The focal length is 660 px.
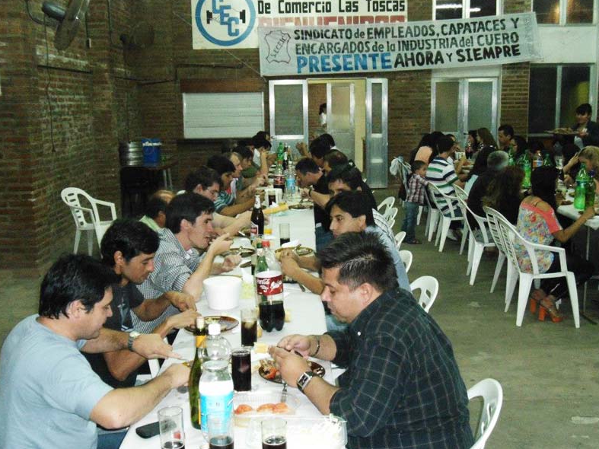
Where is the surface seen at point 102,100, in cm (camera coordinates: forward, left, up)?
(965, 290, 183)

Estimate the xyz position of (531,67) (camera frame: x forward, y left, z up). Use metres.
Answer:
(12.81, -4.53, 3.07)

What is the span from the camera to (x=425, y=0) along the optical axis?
12418 mm

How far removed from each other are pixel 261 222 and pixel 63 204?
3952mm

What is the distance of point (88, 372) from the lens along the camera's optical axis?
2.01 metres

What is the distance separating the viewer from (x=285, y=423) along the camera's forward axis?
6.06 ft

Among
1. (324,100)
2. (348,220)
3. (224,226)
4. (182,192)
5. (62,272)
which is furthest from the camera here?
(324,100)

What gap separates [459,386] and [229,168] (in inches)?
180

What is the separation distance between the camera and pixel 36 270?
22.9 feet

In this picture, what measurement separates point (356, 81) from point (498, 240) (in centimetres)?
863

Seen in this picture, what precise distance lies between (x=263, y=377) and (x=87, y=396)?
704 mm

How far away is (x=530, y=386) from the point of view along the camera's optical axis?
428 cm

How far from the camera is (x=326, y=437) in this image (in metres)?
1.92

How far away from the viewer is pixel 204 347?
224 cm

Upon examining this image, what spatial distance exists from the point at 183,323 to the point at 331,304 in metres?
0.79

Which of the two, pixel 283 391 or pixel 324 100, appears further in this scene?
pixel 324 100

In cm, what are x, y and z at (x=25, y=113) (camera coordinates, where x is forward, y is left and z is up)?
(676, 282, 115)

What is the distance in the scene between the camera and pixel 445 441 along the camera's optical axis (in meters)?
2.11

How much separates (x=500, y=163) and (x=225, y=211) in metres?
2.99

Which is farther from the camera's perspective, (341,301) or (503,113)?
(503,113)

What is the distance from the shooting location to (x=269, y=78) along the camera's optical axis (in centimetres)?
1260

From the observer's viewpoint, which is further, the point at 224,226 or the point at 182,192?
the point at 224,226

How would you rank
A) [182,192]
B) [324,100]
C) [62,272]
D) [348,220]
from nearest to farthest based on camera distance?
[62,272] → [348,220] → [182,192] → [324,100]
